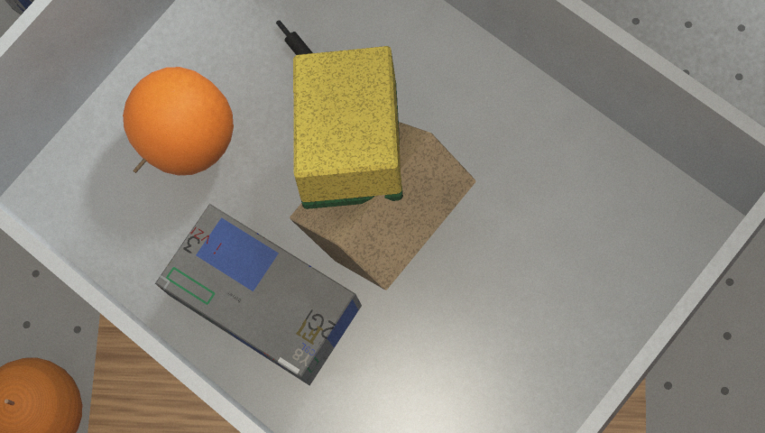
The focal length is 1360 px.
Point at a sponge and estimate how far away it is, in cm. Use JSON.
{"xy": [345, 127], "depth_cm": 77.0}
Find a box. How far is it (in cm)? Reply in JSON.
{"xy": [260, 293], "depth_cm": 80.9}
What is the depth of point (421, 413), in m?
0.819
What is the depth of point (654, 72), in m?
0.744
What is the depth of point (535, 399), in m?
0.815
